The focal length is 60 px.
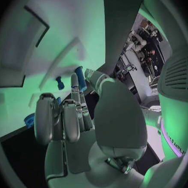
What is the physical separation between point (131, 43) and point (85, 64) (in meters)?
1.85

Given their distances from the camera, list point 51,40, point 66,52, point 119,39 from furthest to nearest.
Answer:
1. point 119,39
2. point 66,52
3. point 51,40

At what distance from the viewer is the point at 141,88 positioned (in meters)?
2.35

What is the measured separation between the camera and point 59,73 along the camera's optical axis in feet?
0.33

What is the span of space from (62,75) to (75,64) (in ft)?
0.11

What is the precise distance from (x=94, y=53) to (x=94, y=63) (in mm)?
41

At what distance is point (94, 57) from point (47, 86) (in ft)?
0.41

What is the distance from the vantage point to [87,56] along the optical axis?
0.12 metres

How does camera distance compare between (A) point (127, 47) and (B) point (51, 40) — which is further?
(A) point (127, 47)

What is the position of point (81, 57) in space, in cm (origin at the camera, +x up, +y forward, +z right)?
(6.2, 11.2, -2.6)

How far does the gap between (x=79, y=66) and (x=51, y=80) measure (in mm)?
66

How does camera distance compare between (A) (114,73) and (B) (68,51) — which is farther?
(A) (114,73)

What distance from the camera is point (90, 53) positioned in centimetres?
12.1

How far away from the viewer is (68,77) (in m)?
0.14

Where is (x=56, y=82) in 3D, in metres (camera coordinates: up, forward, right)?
(0.022, 0.116, -0.086)

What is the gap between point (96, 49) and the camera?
0.12 m

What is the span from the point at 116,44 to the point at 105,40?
68 millimetres

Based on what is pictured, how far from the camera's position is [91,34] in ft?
0.26

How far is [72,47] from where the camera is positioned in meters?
0.08

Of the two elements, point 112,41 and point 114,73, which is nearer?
point 112,41

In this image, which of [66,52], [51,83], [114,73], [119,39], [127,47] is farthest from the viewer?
[127,47]

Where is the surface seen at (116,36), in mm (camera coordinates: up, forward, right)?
(122, 118, 59)

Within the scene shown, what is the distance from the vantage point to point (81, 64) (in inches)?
5.08
